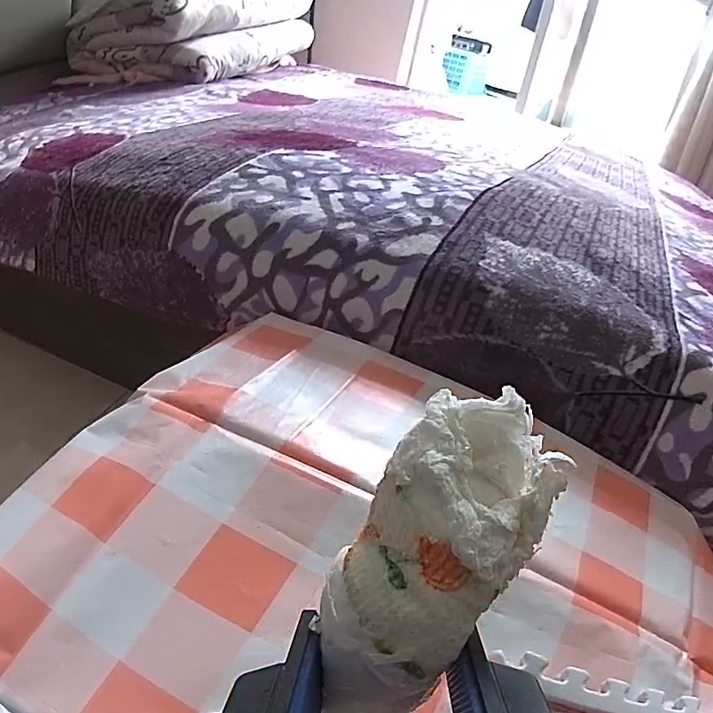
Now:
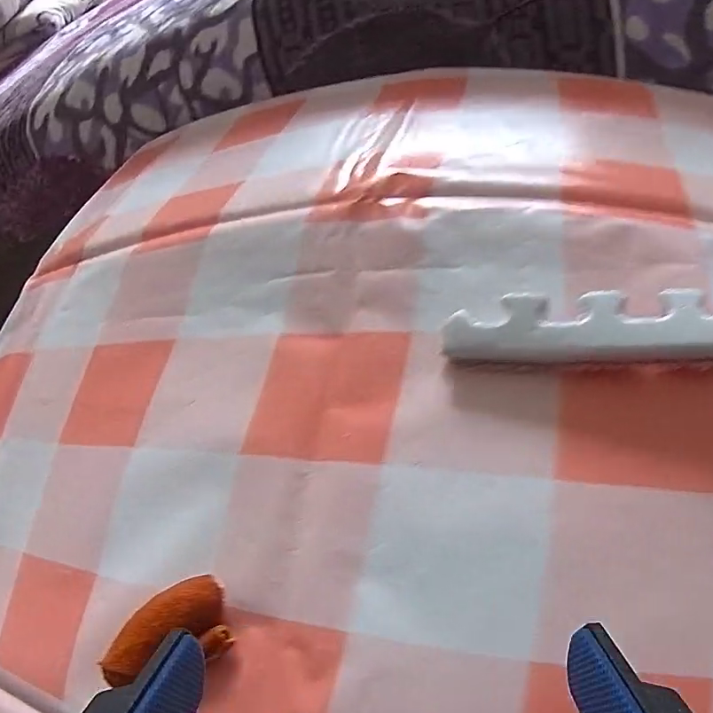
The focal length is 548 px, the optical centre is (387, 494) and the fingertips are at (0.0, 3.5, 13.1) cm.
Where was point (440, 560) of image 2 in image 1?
out of view
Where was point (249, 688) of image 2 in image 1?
out of view
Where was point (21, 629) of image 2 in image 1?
out of view
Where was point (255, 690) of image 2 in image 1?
out of view
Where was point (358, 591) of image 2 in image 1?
out of view
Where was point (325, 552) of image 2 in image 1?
out of view
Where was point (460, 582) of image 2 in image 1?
out of view
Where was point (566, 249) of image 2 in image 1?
[565, 629]
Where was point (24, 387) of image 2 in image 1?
[138, 511]
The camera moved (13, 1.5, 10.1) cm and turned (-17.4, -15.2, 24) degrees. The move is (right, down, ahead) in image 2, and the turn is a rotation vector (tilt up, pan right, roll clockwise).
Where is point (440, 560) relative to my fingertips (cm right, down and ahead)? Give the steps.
In image 1: out of view, so can't triangulate
Estimated depth ≈ 16.5 cm
Right of the camera = (x - centre x) · depth / focal length = (440 - 387) · 16.5 / 548 = 1.6 cm
Down from the camera = (y - centre y) · depth / focal length = (560 - 494) · 16.5 / 548 = 2.0 cm
From the fingertips = (right, down, depth) - fingertips = (1.6, 2.0, 16.5) - (0.0, 3.5, 13.1) = (1.6, -1.5, 3.4) cm
Would closing now pinch that exact spot? no
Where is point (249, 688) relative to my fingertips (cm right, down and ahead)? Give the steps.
In image 1: out of view, so can't triangulate
Estimated depth ≈ 16.5 cm
Right of the camera ≈ -4.4 cm
Down from the camera ≈ 6.3 cm
From the fingertips = (right, down, depth) - fingertips = (-4.4, 6.3, 16.5) - (0.0, 3.5, 13.1) = (-4.4, 2.8, 3.4) cm
Would closing now pinch that exact spot? no
